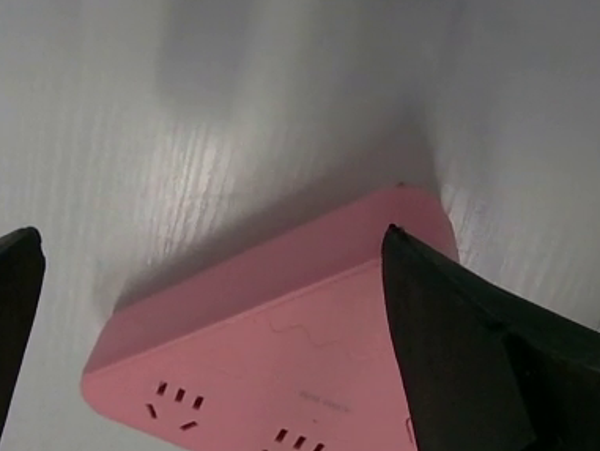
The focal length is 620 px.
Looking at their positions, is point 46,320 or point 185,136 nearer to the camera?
point 185,136

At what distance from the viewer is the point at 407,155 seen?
199 millimetres

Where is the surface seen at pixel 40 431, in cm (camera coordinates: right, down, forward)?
(-11.3, 8.9, 26.6)

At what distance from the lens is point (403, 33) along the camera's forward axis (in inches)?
7.18

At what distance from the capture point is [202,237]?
217mm

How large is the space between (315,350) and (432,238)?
0.046 metres

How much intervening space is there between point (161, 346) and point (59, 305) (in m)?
0.067

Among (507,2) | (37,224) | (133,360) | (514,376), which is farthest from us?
(37,224)

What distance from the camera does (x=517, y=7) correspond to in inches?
6.97

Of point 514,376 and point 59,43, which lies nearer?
point 514,376

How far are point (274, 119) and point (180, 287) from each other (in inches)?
2.66

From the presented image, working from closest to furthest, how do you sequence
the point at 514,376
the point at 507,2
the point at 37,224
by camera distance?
the point at 514,376 → the point at 507,2 → the point at 37,224

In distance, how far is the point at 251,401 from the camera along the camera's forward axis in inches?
7.81

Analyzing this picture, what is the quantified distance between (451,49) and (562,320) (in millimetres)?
108

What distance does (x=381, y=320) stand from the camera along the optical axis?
175 millimetres

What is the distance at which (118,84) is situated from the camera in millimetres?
195

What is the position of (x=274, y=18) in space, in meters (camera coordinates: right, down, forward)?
(-0.008, -0.062, 0.182)

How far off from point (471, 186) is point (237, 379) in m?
0.095

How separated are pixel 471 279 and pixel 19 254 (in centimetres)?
9.3

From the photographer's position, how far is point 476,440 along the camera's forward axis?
0.097 metres

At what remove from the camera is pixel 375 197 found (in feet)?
0.642

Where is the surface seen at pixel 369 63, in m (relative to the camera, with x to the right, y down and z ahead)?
(0.021, -0.049, 0.187)
